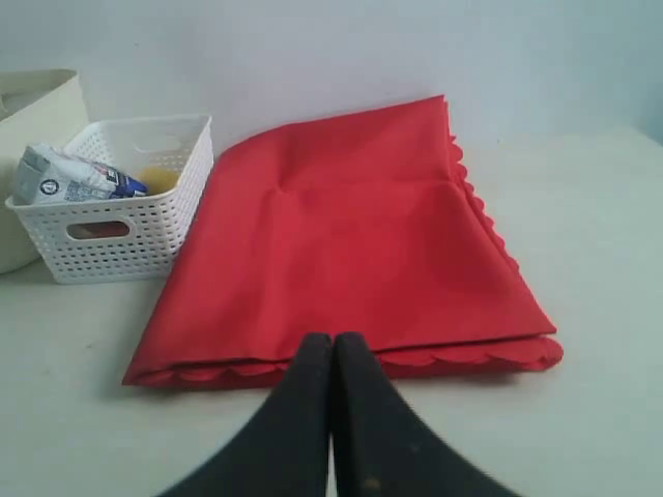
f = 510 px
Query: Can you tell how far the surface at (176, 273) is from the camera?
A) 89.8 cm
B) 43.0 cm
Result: B
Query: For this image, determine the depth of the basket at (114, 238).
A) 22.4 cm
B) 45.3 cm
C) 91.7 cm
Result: B
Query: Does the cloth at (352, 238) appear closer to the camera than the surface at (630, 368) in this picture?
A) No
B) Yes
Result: A
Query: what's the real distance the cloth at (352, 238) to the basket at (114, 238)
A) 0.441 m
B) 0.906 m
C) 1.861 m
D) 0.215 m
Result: D
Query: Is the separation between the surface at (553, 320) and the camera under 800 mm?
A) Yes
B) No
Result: A
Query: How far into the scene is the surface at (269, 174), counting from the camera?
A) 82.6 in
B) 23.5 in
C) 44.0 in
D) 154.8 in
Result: B
